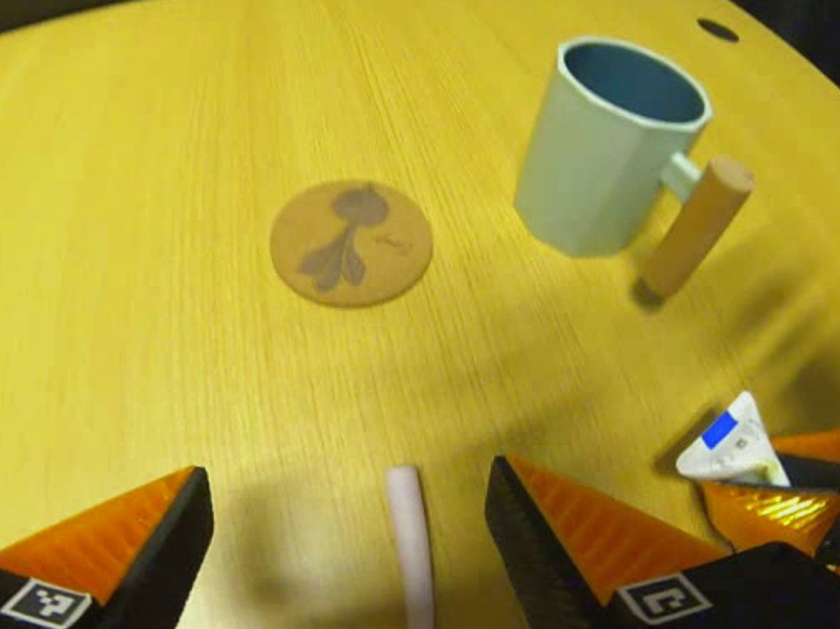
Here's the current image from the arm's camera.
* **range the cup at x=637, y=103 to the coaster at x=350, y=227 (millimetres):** 176
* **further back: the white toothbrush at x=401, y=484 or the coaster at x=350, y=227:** coaster
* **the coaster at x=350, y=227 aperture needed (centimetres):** 8.3
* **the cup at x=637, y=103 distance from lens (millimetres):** 246
